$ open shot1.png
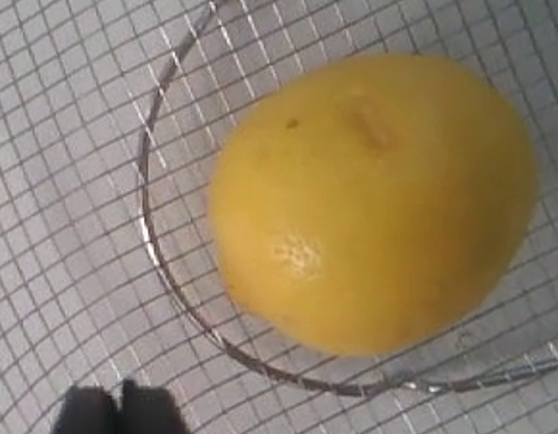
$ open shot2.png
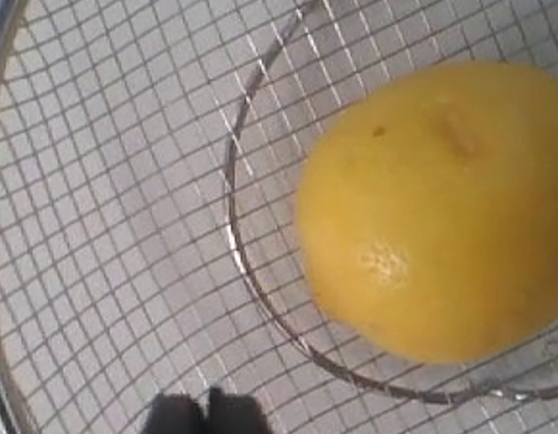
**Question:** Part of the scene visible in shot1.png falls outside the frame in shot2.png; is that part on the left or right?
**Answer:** right

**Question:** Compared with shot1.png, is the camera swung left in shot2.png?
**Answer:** yes

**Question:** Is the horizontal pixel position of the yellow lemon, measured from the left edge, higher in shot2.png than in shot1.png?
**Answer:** yes

